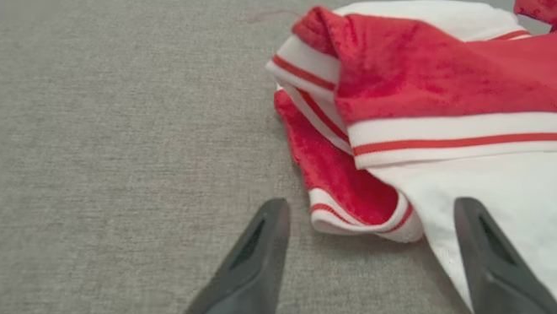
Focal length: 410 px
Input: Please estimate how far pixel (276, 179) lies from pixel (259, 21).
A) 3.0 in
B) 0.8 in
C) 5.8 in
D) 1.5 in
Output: C
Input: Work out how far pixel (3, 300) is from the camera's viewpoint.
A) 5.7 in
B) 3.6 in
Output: A
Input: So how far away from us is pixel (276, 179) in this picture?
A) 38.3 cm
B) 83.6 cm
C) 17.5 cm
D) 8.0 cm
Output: C
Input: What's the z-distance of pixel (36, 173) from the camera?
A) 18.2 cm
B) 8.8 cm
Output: A
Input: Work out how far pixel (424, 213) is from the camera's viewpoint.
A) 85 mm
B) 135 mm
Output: B
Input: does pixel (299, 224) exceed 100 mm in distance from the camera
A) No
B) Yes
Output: B
